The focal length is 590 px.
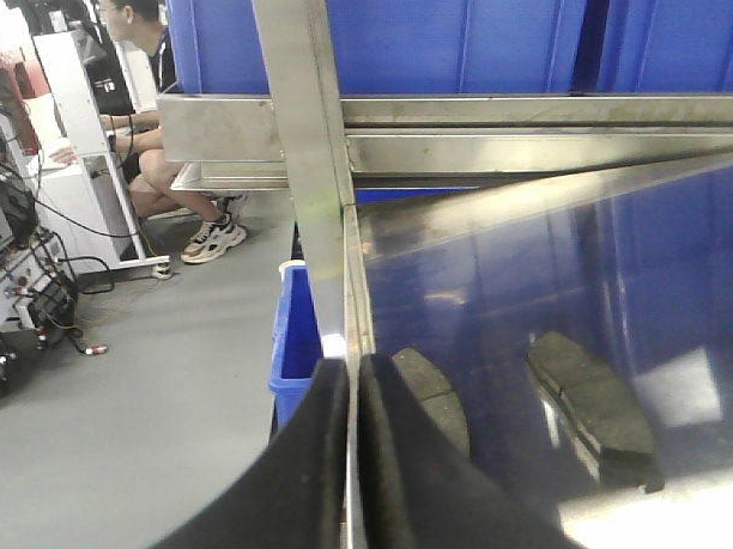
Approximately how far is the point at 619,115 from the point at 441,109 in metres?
0.187

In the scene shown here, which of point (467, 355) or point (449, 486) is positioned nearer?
point (449, 486)

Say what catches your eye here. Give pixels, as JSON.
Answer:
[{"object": "seated person", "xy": [164, 61]}]

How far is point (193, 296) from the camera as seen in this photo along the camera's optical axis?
7.359 feet

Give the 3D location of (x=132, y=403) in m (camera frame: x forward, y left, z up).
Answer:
(1.659, 0.651, -0.359)

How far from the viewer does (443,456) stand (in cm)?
8.3

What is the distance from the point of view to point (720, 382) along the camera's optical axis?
0.345 meters

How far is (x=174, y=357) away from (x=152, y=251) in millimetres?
873

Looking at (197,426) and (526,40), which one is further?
(197,426)

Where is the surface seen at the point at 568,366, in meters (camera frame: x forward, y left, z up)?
(0.357, -0.119, -0.054)

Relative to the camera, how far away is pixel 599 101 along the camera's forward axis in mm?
616

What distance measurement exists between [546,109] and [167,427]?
1.305 meters

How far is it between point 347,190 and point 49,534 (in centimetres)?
112.7

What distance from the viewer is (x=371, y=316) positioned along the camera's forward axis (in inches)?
17.79

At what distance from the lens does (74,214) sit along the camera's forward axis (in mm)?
2318

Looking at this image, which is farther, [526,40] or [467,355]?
[526,40]

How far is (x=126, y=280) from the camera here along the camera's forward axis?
93.58 inches

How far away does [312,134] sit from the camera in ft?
1.973
